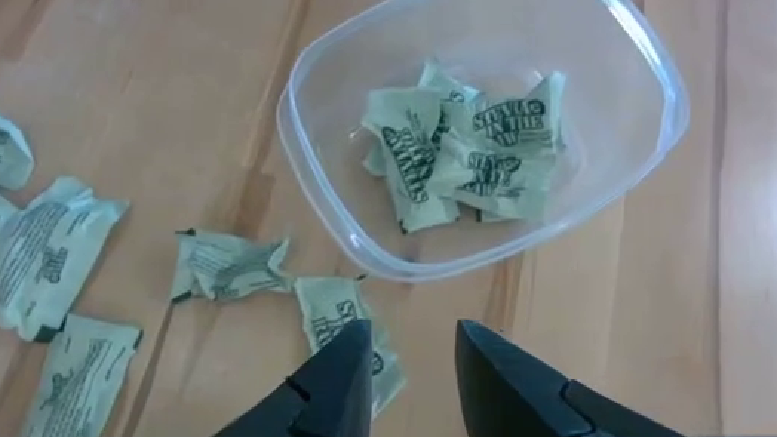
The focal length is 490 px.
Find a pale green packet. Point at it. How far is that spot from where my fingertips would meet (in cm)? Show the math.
Where the fingertips would meet: pixel (424, 347), depth ~ 10.9 cm
Pale green packet: pixel (92, 348), depth ~ 16.3 cm
Ahead = object depth - fingertip depth = 16.3 - 10.9 = 5.4 cm
Right of the fingertips ~ -10.7 cm
Down from the fingertips ~ 1.0 cm
Distance = sqrt(ahead**2 + right**2 + down**2) = sqrt(5.4**2 + (-10.7)**2 + 1.0**2) = 12.0 cm
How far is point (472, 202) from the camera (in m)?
0.20
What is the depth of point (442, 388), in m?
0.19
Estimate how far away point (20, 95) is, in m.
0.18
